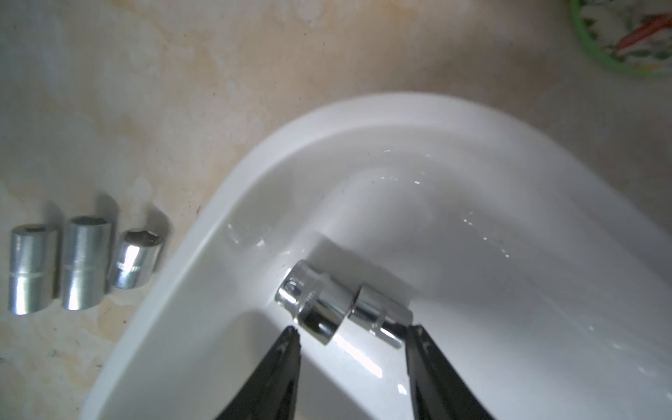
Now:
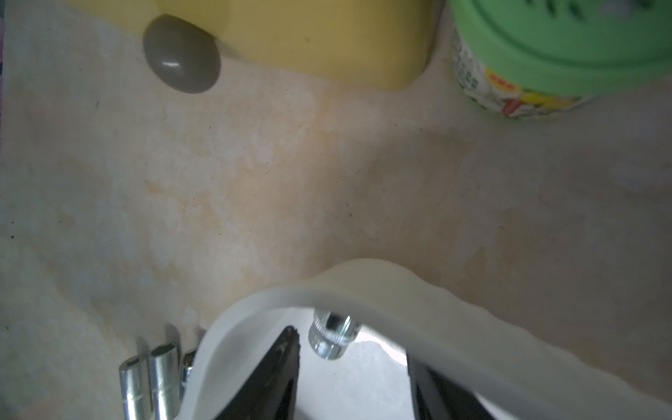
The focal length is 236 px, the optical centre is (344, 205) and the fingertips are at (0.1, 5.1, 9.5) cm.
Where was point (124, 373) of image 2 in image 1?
[19, 239]
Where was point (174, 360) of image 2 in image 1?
[104, 238]
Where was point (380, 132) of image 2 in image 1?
[465, 32]
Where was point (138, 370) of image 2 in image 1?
[41, 240]
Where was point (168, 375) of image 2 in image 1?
[93, 253]
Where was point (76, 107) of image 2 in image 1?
out of view
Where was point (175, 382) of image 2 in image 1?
[100, 263]
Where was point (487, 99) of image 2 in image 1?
[616, 18]
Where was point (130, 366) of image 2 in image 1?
[30, 232]
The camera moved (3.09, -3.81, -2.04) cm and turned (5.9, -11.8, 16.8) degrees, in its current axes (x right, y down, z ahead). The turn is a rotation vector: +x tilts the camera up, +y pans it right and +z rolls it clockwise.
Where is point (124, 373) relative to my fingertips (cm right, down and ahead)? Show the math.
In image 1: (19, 239)
Lens distortion: small, but non-square pixels can throw off triangulation
Depth ~ 17.1 cm
Right of the camera ~ -16.1 cm
Down from the camera ~ 11.4 cm
Offset = (right, down, depth) - fingertips = (-16.1, 11.4, 17.1) - (0.1, 5.1, 9.5) = (-16.2, 6.3, 7.6) cm
Is that point where the fingertips would close? no
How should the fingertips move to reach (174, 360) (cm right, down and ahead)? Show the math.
In image 1: (104, 238)
Lens distortion: small, but non-square pixels can throw off triangulation
Depth ~ 16.0 cm
Right of the camera ~ -11.6 cm
Down from the camera ~ 9.9 cm
Offset = (right, down, depth) - fingertips = (-11.6, 9.9, 16.0) - (0.1, 5.1, 9.5) = (-11.7, 4.8, 6.5) cm
Is that point where the fingertips would close? no
